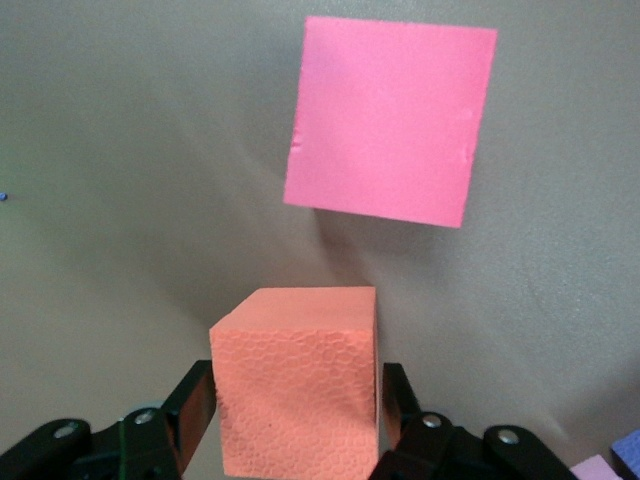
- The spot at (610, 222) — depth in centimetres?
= 17.1
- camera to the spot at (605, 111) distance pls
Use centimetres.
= 16.4
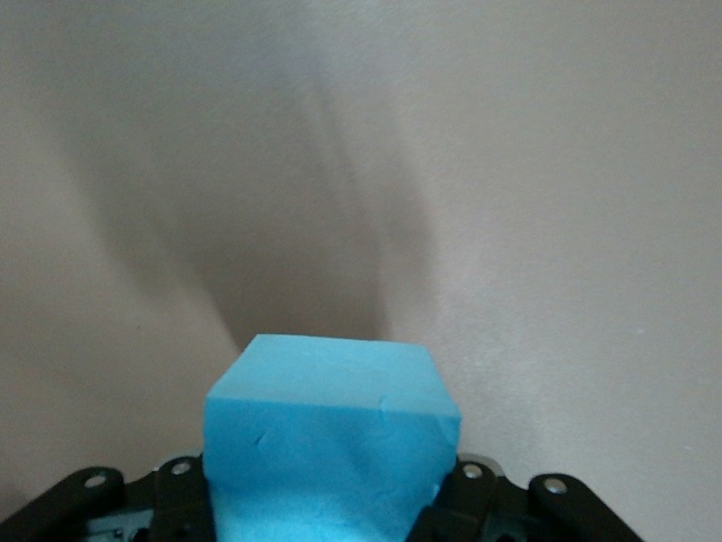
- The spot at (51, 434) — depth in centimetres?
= 22.3
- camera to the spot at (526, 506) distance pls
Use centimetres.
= 10.7
